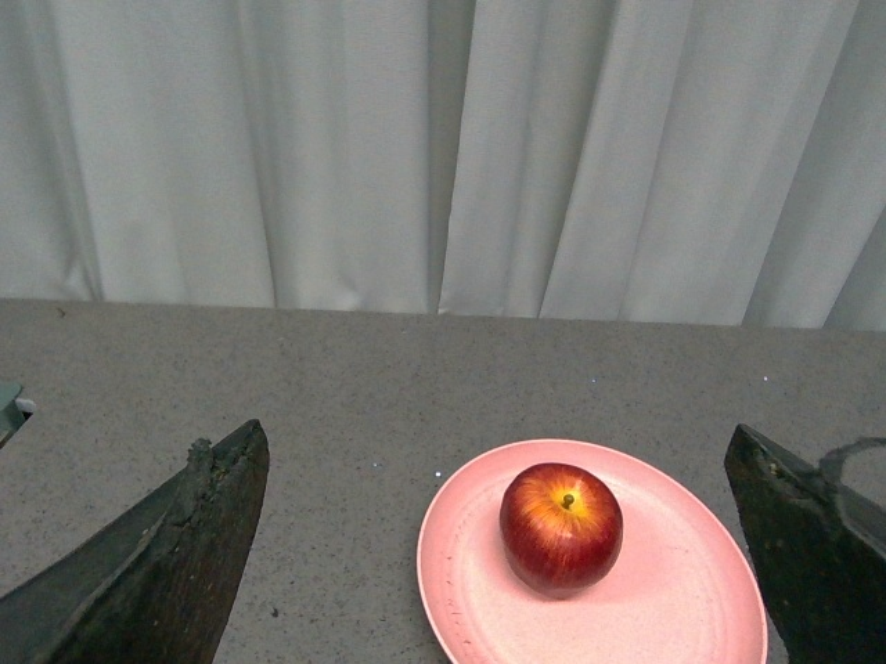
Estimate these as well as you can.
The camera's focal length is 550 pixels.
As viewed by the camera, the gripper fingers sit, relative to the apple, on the left.
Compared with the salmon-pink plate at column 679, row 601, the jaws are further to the left in the image.
